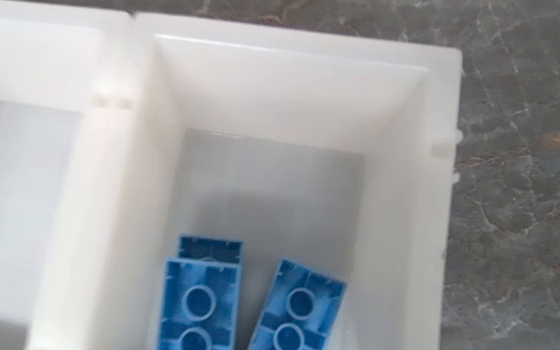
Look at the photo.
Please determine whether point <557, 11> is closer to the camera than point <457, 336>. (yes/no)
no
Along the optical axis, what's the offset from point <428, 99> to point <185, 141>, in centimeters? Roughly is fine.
about 7 centimetres
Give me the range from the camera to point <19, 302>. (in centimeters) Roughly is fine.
about 19 centimetres
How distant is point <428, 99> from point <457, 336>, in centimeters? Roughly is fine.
about 12 centimetres
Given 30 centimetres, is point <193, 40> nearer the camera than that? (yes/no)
yes
